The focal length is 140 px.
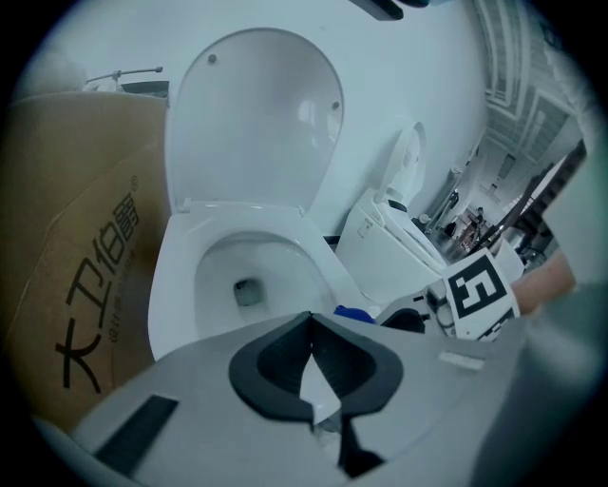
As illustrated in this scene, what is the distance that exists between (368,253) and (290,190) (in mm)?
613

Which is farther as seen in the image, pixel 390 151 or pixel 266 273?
pixel 390 151

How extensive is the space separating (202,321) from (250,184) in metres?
0.32

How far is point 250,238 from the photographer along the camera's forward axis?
35.6 cm

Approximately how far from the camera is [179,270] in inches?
7.00

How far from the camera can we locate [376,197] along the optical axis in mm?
728

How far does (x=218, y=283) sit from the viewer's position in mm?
333

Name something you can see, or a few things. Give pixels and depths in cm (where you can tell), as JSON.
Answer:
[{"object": "large cardboard box", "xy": [67, 266]}, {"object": "open bowl", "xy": [248, 277], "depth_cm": 43.9}, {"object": "lid", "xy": [252, 125], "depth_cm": 23.3}]

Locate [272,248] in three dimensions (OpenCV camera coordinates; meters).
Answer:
(-0.097, 0.018, 0.411)

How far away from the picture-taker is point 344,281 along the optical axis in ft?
1.02

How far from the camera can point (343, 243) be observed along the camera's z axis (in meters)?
0.97

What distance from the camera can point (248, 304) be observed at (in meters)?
0.44

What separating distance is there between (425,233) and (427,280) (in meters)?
1.55

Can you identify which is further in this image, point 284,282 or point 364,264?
point 364,264

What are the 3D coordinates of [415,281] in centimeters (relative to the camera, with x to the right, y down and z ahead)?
(54.4, 19.1, 59.6)

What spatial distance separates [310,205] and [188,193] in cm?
32.7

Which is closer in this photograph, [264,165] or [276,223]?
[264,165]

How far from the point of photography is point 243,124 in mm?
224
